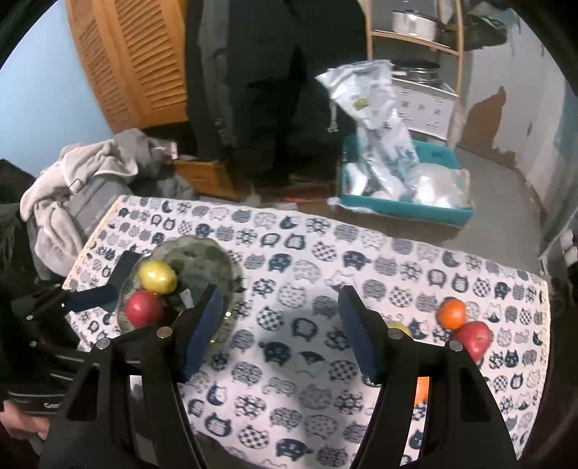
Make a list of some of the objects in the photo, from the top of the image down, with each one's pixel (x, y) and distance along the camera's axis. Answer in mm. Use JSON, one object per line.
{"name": "metal pot", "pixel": [422, 71], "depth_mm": 474}
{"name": "white plastic bag", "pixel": [364, 90], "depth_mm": 412}
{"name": "white patterned box", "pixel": [423, 109], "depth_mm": 490}
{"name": "teal plastic bin", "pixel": [427, 152], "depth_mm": 548}
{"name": "white plastic bag", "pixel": [427, 184], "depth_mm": 444}
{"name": "green glass plate", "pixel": [197, 262], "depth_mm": 414}
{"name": "yellow lemon", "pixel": [155, 276], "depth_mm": 345}
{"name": "red apple", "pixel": [144, 307], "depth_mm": 299}
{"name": "orange fruit", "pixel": [451, 315], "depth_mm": 241}

